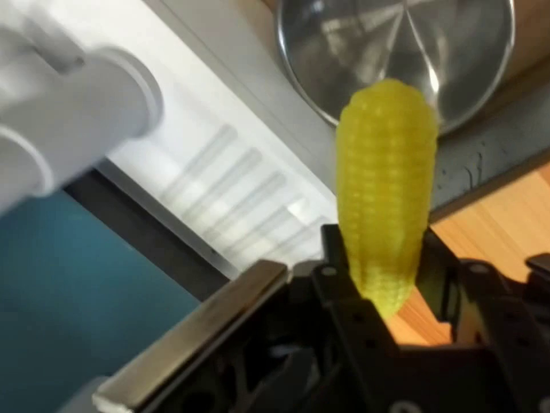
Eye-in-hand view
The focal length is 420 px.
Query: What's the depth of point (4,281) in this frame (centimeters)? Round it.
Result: 19
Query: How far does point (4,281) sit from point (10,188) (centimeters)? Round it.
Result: 4
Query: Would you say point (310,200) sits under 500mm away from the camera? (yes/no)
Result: Yes.
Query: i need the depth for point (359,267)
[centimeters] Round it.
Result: 15
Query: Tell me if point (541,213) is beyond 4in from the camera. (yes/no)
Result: Yes.
